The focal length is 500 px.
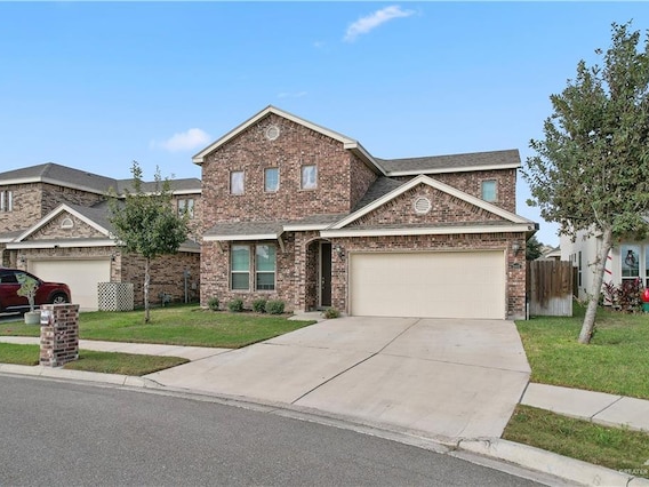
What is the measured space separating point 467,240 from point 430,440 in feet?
34.5

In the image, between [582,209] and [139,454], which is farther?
[582,209]

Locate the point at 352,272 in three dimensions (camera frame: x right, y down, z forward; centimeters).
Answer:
(94, 98, 1682)

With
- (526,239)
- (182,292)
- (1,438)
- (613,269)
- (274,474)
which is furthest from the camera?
(182,292)

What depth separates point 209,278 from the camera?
19637mm

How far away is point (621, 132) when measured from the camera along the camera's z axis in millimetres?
10612

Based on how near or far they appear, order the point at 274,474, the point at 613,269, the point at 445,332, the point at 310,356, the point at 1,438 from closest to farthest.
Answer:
1. the point at 274,474
2. the point at 1,438
3. the point at 310,356
4. the point at 445,332
5. the point at 613,269

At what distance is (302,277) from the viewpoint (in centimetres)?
1755

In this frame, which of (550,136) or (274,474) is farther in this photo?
(550,136)

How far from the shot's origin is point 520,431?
5.78m

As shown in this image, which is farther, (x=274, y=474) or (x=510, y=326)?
(x=510, y=326)

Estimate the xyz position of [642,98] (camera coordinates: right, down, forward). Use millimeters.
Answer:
(6762, -3072, 10688)

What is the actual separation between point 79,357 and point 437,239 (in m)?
10.5

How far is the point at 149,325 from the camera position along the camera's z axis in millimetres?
14816

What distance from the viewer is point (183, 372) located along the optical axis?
355 inches

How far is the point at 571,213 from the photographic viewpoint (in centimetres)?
1194

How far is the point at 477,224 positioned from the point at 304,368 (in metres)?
8.28

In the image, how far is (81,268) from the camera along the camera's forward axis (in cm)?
2146

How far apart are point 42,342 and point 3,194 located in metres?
23.2

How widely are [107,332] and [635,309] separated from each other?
1741 centimetres

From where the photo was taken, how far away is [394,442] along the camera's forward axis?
5.63 meters

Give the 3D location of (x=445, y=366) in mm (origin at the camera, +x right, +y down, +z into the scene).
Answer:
(2208, 2251, 9174)

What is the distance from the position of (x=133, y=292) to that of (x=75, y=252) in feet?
11.0
